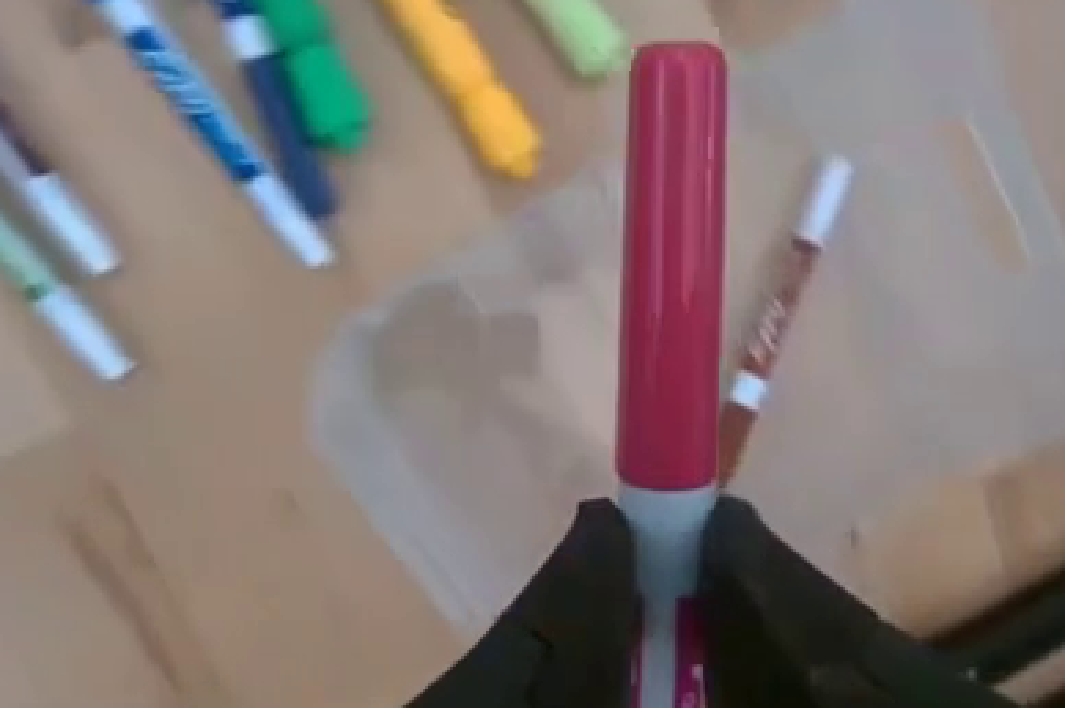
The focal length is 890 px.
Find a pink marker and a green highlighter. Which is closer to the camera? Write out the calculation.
Pink marker: pixel (676, 168), depth ~ 9.3 cm
Green highlighter: pixel (347, 133), depth ~ 25.8 cm
Comparison: 9.3 < 25.8
Closer: pink marker
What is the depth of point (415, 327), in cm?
28.3
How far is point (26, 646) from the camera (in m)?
0.246
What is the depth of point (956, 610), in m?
0.359
